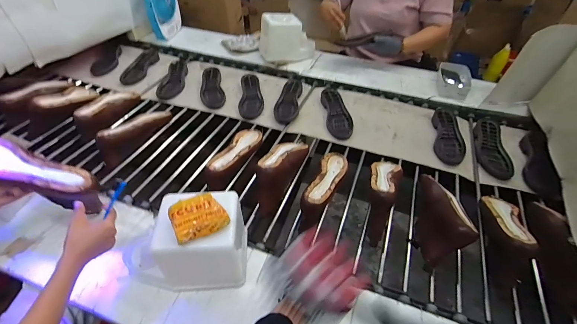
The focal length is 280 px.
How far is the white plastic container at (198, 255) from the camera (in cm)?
57.5
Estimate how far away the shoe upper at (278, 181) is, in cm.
81.7
